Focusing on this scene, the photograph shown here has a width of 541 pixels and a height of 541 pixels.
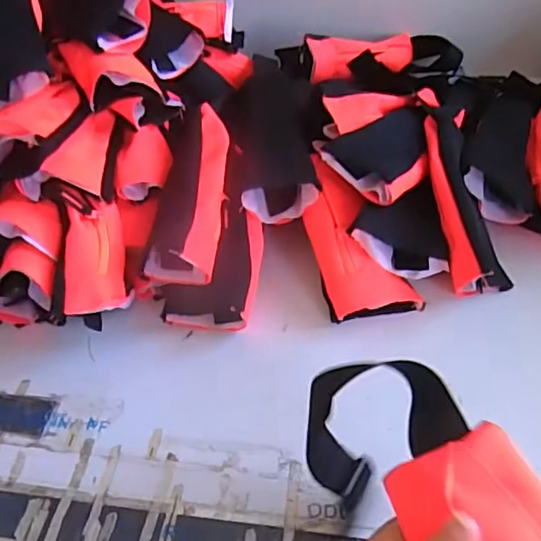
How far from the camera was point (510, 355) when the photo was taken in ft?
1.914

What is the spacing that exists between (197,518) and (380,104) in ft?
1.675

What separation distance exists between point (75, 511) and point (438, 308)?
1.368 ft

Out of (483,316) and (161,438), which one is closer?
(161,438)

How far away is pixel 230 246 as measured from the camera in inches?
24.80

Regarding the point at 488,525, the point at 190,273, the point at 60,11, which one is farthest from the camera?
the point at 60,11

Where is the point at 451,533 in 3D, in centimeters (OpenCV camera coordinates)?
(9.4, 13.6, 29.2)

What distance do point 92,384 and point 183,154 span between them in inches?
10.93

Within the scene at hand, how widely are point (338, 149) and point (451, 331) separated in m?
0.238

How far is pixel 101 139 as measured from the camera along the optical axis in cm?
65.1

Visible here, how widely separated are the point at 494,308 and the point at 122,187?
0.435m

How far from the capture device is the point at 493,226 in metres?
0.666

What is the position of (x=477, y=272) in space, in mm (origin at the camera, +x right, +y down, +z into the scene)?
(214, 2, 582)

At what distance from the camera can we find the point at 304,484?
50.4 centimetres

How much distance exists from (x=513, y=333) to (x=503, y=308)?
0.109 feet

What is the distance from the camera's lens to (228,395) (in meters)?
0.577

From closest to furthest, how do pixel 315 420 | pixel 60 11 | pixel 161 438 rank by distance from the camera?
pixel 315 420 → pixel 161 438 → pixel 60 11

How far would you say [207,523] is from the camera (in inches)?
19.01

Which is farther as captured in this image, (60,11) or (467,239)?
(60,11)

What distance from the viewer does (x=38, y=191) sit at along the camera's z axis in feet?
1.960

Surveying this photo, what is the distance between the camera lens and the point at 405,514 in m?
0.321

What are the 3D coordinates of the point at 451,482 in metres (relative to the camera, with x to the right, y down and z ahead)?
(0.100, 0.117, 0.310)

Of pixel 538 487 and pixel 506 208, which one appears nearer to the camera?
pixel 538 487
